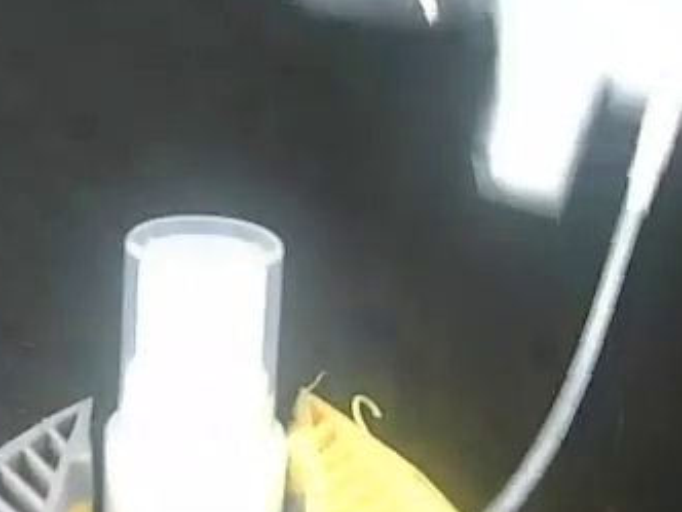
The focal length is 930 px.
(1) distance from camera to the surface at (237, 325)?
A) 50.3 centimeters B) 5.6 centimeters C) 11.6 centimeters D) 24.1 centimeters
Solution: C
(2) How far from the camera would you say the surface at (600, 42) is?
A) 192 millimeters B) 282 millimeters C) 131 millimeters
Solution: A
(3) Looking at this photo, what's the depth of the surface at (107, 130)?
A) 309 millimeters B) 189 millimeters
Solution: B
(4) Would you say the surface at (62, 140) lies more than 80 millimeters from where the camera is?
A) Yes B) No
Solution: A
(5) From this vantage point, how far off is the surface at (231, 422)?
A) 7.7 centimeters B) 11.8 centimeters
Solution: B
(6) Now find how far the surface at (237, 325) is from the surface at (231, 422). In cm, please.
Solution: 1.3 centimeters
